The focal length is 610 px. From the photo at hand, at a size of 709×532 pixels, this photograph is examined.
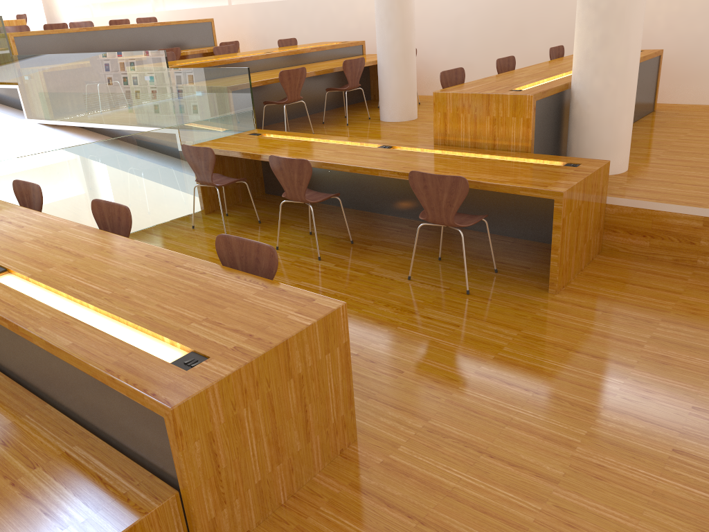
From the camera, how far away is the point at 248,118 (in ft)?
18.4

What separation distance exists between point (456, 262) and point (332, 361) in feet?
6.51

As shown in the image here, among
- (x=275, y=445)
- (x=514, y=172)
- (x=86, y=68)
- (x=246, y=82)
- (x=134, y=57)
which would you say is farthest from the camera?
(x=86, y=68)

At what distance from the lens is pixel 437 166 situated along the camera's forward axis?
3.93m

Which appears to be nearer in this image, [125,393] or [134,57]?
[125,393]

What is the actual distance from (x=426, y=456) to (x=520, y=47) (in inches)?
257

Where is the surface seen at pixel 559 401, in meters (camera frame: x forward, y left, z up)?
(2.58, -0.86, -0.57)

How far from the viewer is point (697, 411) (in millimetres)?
2456

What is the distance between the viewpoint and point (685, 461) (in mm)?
2202

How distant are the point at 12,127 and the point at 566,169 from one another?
7.31 meters

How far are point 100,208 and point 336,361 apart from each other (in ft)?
6.23

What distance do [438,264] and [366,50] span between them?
594 cm

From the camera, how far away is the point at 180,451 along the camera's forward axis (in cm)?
173

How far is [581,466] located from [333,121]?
5.59 metres

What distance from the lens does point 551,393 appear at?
263 cm

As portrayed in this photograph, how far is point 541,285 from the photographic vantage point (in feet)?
11.8

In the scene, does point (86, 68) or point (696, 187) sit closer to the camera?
point (696, 187)

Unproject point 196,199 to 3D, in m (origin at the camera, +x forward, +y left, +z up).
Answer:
(5.40, 1.38, 0.59)

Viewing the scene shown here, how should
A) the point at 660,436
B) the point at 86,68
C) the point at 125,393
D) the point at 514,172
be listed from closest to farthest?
1. the point at 125,393
2. the point at 660,436
3. the point at 514,172
4. the point at 86,68

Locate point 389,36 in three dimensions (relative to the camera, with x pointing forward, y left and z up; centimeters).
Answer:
(651, -37, 244)

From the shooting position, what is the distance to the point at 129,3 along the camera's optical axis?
12.4 meters

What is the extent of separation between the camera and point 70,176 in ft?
14.9
